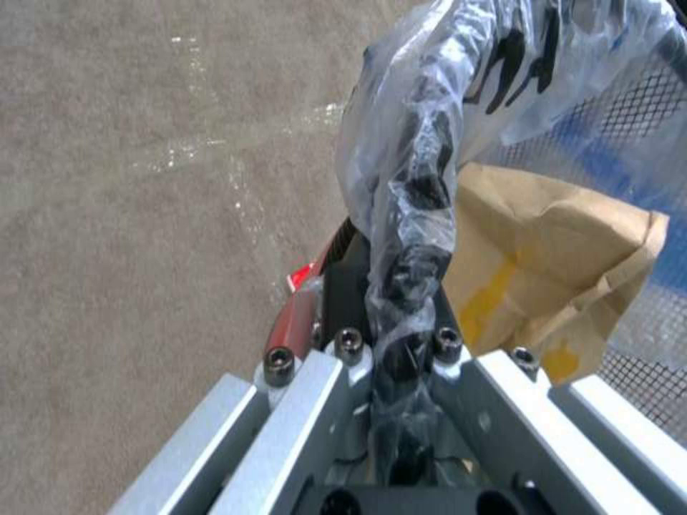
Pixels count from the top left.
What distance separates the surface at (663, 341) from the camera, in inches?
6.9 inches

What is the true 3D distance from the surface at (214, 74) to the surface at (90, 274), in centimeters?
34.2 centimeters

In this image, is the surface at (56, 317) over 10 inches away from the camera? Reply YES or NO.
YES

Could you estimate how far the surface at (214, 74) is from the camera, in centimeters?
64.4 centimeters

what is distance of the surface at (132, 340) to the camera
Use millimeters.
448 millimeters

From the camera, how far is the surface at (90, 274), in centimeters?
45.5 centimeters

